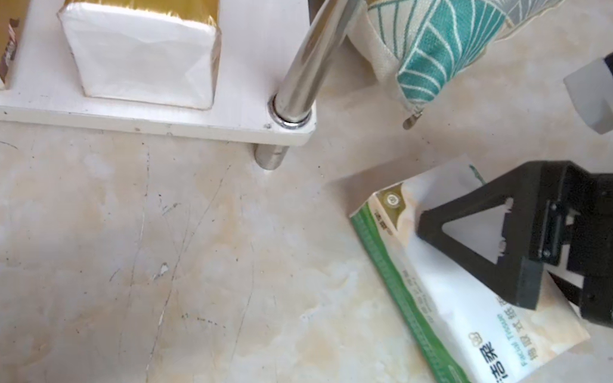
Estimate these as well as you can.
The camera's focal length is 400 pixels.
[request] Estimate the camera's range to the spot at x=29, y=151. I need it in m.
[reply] Approximately 0.272 metres
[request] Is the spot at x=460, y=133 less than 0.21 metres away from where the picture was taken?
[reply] No
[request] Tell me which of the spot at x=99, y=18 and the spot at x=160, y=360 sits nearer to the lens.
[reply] The spot at x=99, y=18
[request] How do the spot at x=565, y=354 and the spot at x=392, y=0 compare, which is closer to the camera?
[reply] The spot at x=392, y=0
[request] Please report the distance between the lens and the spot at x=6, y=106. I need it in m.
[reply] Approximately 0.216 metres
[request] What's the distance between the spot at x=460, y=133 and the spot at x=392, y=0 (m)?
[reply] Approximately 0.164 metres
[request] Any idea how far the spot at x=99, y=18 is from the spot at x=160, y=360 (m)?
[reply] Approximately 0.200 metres
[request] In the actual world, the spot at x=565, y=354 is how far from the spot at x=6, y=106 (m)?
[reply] Approximately 0.434 metres
